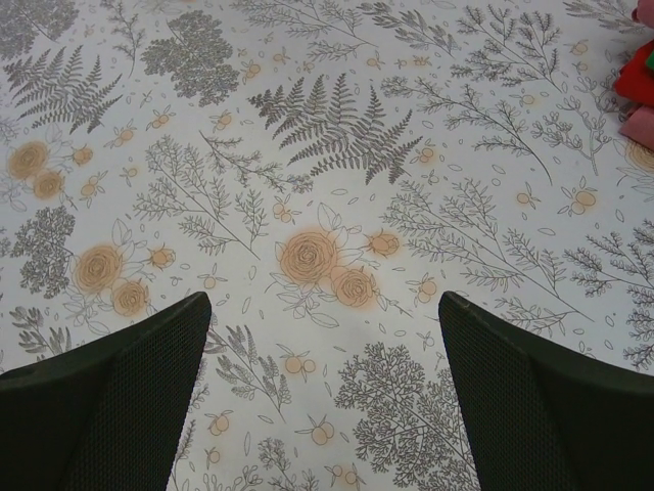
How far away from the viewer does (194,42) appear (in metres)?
0.39

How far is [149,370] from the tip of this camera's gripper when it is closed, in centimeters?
6.7

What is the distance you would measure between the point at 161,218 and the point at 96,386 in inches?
10.62

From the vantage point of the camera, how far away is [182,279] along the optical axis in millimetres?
303

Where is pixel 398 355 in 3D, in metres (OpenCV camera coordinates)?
(0.046, 0.069, 0.263)

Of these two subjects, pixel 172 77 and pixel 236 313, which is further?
pixel 172 77

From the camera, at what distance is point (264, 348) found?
27.7cm

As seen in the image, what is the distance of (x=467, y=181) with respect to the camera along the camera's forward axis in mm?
301

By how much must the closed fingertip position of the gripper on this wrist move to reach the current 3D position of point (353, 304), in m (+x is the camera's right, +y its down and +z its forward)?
(0.019, 0.019, 0.130)

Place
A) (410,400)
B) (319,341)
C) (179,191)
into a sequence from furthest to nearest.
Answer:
(179,191), (319,341), (410,400)

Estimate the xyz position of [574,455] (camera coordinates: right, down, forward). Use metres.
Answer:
(0.042, 0.035, 0.068)

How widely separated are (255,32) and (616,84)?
31.0cm

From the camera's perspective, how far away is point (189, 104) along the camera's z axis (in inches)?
14.38

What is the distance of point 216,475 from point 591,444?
9.72 inches

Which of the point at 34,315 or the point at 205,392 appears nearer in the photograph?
the point at 205,392

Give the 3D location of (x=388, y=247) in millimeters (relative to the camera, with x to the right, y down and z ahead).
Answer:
(44, -2, 291)

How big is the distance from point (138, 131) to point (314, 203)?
18.4 centimetres

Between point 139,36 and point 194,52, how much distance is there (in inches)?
2.82

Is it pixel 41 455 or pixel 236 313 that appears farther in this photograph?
pixel 236 313

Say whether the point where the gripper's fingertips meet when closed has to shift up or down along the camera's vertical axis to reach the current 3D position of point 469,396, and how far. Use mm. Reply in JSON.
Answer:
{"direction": "down", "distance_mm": 24}

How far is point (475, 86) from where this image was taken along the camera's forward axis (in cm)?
33.0

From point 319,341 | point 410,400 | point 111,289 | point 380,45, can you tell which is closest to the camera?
point 410,400

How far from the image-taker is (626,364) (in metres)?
0.24

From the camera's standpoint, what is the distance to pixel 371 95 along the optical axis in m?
0.34

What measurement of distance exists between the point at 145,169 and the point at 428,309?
0.26 m

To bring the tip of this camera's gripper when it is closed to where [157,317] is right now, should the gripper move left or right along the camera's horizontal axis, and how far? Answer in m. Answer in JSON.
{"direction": "left", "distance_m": 0.047}

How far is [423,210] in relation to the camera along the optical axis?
297 mm
